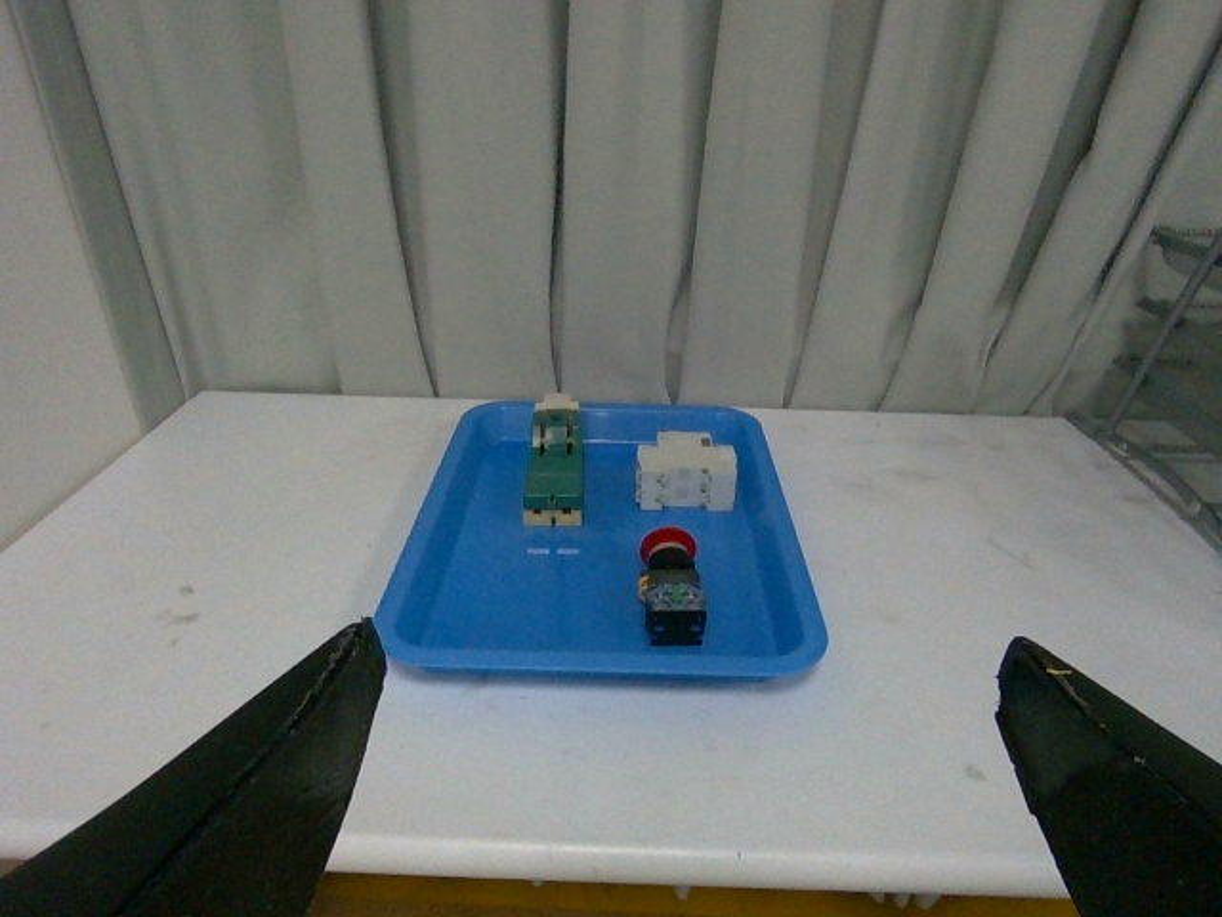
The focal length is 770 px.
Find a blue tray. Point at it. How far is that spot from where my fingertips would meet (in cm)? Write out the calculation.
Where the fingertips would meet: at (677, 630), depth ≈ 10.2 cm
Blue tray: at (499, 612), depth ≈ 49.3 cm
Forward = object depth - fingertip depth = 49.3 - 10.2 = 39.1 cm
Right of the fingertips ≈ -8.1 cm
Down from the fingertips ≈ 7.1 cm
Straight-line distance = sqrt(forward^2 + right^2 + down^2) = sqrt(39.1^2 + (-8.1)^2 + 7.1^2) = 40.6 cm
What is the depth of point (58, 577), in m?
0.518
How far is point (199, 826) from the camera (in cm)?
6.5
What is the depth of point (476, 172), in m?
0.626
